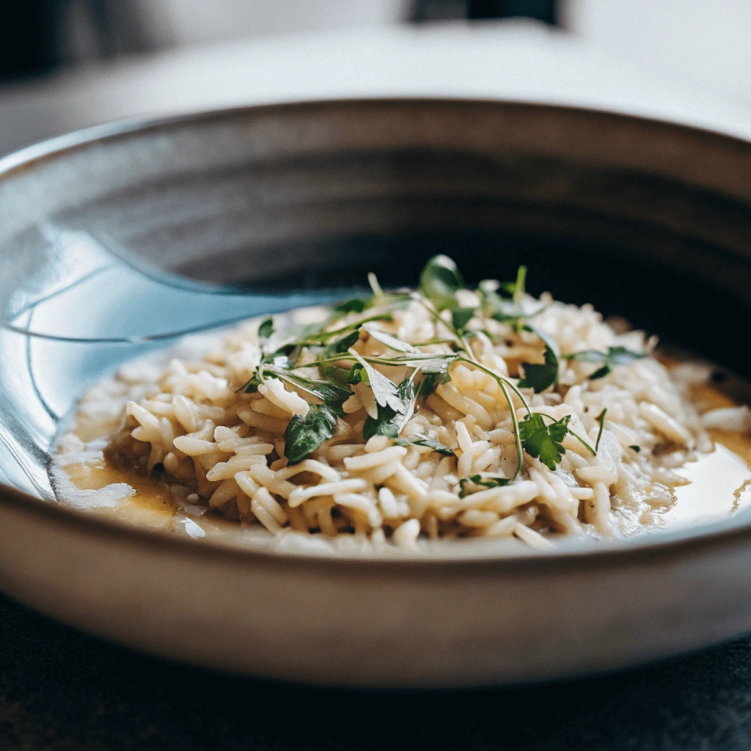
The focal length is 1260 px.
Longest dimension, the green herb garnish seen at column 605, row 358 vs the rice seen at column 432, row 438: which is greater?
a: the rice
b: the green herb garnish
a
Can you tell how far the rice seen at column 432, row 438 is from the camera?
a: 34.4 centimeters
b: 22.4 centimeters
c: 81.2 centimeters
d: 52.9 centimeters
b
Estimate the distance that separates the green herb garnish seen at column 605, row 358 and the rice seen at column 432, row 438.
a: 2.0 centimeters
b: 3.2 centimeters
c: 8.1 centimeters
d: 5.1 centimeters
d
